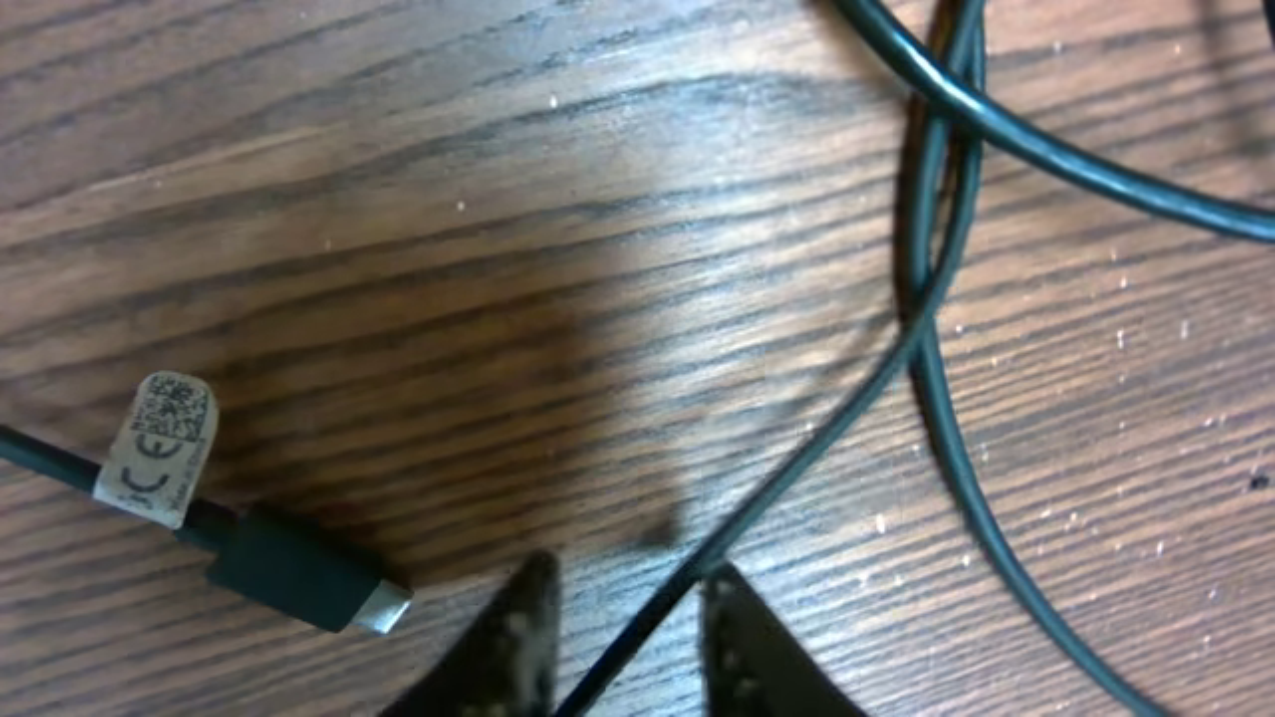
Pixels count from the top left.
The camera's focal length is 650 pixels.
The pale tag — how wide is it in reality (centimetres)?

1.1 cm

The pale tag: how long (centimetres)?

1.9 cm

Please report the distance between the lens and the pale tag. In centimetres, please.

8.5 cm

